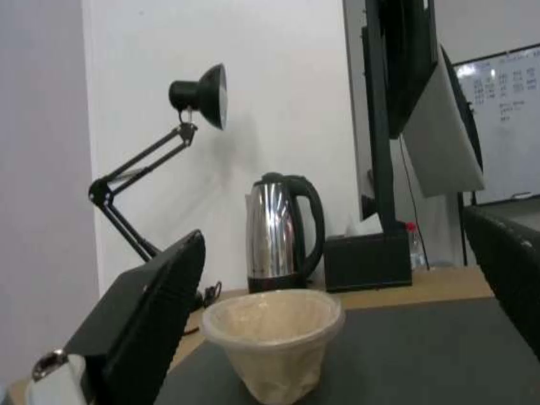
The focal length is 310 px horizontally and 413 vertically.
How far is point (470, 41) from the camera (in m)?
2.55
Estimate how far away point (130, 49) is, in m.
1.00
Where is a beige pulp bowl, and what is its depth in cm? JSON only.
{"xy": [274, 343], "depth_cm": 27.0}
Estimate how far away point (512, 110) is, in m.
2.42
